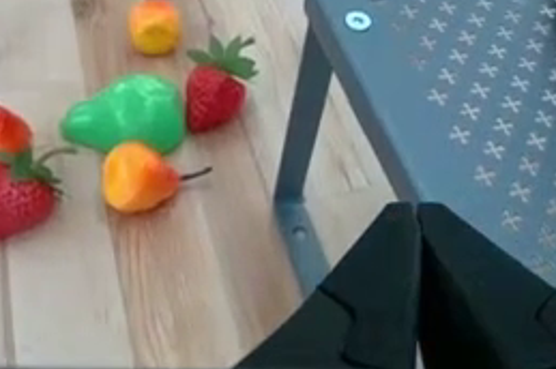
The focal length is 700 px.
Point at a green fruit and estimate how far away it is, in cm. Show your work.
Position in the image: (132, 112)
Endpoints: (67, 114), (183, 114)
Size in the image = 183 - 67 = 116 px
Actual size ~ 5.8 cm
Depth = focal length * actual size / size in the image = 700 * 5.8 / 116 = 35.0 cm
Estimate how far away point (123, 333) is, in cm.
29.1
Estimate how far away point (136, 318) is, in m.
0.297
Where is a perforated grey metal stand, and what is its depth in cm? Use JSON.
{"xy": [443, 46], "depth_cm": 24.1}
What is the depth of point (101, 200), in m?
0.332
